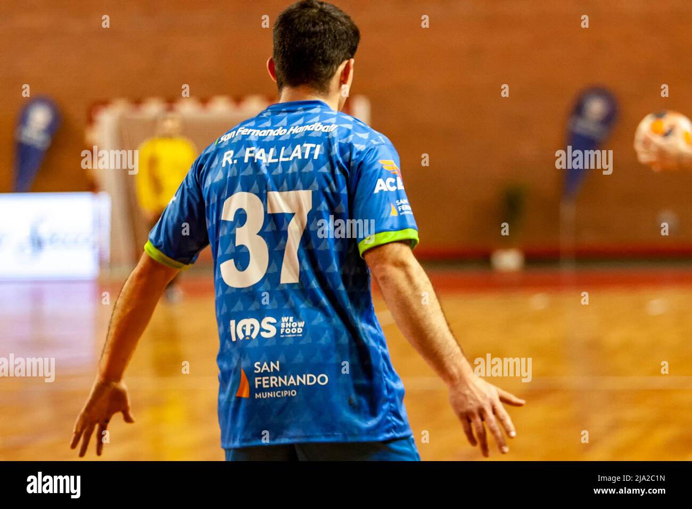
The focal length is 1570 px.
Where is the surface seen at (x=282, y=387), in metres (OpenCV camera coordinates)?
(-0.15, 0.31, 3.68)

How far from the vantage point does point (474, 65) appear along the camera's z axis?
1070 inches

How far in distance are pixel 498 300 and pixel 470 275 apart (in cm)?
579

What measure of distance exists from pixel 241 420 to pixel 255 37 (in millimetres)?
23570

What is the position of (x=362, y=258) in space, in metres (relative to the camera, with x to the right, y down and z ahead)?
(0.04, 0.01, 3.68)

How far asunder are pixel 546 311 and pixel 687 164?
12715 mm

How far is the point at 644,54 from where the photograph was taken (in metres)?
26.7

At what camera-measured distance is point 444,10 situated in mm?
26859

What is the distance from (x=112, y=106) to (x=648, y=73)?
9058 mm

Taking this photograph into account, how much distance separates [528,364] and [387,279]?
8.95m

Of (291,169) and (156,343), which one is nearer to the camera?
(291,169)

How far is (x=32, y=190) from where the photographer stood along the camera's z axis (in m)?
27.0

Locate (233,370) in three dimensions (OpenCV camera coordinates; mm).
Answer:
(-270, 279, 3795)

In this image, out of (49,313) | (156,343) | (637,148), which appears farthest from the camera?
(49,313)

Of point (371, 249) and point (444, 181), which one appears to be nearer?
point (371, 249)

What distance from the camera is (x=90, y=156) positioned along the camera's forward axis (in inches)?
1092

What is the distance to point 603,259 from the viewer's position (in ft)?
88.6

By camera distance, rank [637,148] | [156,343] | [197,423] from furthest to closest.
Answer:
1. [156,343]
2. [197,423]
3. [637,148]

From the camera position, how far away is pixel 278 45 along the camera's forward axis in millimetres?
3803

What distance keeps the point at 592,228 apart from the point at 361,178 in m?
23.9

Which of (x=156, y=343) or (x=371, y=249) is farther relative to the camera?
(x=156, y=343)

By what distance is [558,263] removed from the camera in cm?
2683

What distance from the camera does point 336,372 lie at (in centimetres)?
364
